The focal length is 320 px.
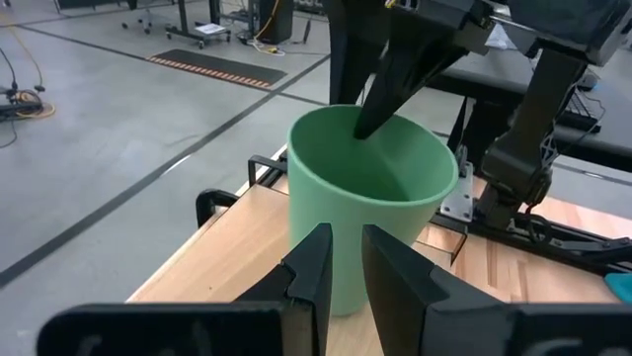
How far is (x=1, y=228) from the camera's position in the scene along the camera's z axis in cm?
135.2

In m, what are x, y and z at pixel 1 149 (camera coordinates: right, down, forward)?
(-1.794, -0.180, 1.790)

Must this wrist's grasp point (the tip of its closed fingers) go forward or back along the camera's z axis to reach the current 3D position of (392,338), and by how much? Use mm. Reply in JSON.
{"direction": "back", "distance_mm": 33}

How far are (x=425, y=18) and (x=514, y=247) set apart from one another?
1.465 ft

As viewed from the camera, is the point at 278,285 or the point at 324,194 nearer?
the point at 278,285

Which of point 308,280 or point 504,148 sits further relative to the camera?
point 504,148

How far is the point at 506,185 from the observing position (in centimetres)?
42.6

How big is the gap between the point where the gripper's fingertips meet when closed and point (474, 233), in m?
0.46

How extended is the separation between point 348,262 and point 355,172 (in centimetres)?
7.0

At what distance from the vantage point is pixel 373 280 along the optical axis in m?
0.09

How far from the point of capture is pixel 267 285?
0.07m

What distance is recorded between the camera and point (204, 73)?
3.00m

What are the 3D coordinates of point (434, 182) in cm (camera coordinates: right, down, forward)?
(6.9, 0.1, 19.3)

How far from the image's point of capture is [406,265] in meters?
0.07

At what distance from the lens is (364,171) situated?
0.23m

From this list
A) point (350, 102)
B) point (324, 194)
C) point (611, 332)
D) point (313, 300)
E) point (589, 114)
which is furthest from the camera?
point (589, 114)

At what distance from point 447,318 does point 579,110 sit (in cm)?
84.2

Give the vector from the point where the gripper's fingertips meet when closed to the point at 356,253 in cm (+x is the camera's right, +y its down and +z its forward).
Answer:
(1.1, 2.1, 6.7)

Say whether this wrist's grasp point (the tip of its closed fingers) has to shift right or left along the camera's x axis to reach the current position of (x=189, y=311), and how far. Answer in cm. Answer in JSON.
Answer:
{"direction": "left", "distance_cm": 2.4}

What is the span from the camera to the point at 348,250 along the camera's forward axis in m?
0.18

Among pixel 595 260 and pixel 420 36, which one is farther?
pixel 595 260

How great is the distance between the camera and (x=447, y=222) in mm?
484

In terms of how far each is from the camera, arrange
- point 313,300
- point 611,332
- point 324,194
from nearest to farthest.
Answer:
1. point 611,332
2. point 313,300
3. point 324,194

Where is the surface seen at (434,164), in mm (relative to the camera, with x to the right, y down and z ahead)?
(70, -10, 195)

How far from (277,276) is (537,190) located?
448 mm

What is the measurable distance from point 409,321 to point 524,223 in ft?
1.68
